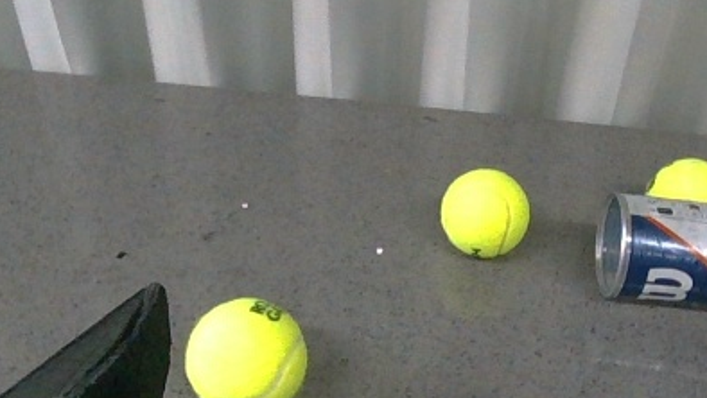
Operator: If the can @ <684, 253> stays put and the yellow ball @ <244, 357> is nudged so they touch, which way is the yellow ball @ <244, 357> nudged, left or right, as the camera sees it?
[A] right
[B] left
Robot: [A]
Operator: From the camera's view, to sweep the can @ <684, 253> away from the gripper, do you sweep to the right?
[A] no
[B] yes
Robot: [B]
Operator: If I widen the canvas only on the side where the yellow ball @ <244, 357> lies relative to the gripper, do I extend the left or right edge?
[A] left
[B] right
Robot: [A]
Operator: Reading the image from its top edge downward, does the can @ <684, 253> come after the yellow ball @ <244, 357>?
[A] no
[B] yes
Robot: [A]
